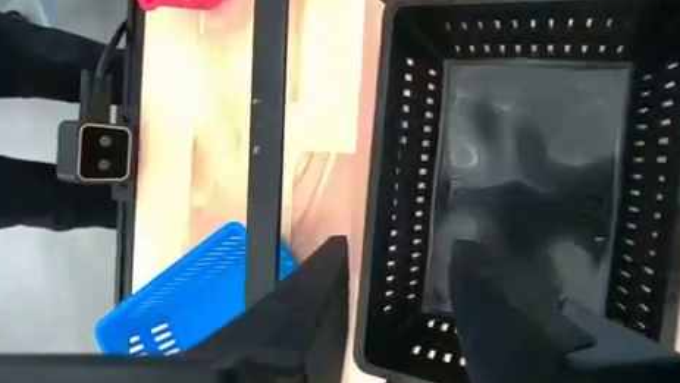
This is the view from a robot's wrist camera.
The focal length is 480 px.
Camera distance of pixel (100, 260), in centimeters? 150.1 cm from the camera.
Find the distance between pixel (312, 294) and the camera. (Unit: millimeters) Somewhere near 76 mm.
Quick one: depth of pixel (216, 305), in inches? It's roughly 14.4 in from the lens.
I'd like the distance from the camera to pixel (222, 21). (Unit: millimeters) 359 mm.
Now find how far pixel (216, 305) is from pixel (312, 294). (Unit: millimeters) 310 mm or so.
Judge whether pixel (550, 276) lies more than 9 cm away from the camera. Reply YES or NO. YES
